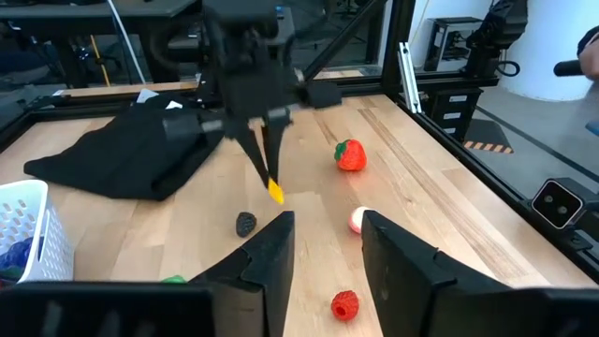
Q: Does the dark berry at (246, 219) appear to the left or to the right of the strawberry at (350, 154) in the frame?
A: left
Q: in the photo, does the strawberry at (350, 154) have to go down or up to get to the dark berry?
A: down
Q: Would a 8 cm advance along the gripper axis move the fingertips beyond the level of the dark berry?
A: No
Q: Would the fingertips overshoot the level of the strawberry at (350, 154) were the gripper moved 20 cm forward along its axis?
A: No
